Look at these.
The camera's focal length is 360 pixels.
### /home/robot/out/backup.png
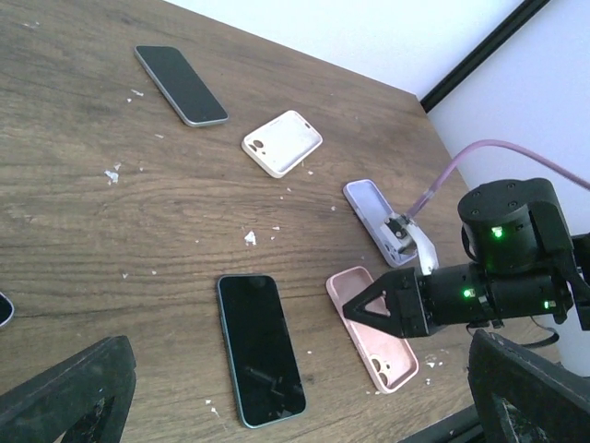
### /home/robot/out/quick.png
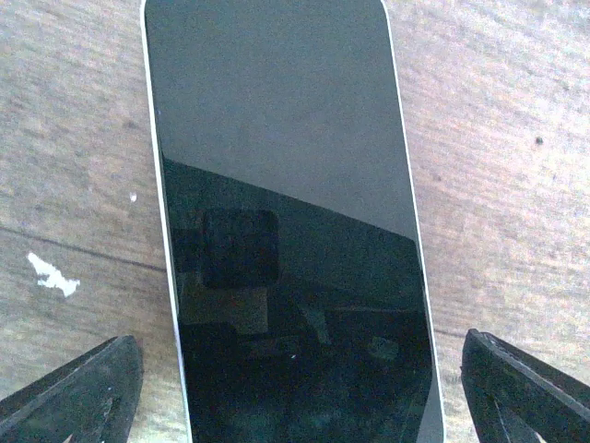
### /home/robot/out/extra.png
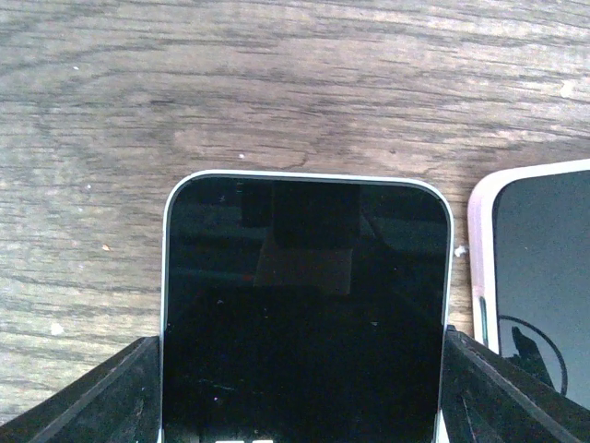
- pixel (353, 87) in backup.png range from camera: 795 mm
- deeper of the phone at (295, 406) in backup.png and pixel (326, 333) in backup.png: Pixel (326, 333) in backup.png
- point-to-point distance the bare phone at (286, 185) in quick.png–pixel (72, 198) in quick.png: 58 mm
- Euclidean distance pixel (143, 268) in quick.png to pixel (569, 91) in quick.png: 154 mm
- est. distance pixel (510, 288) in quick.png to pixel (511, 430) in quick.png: 54 mm
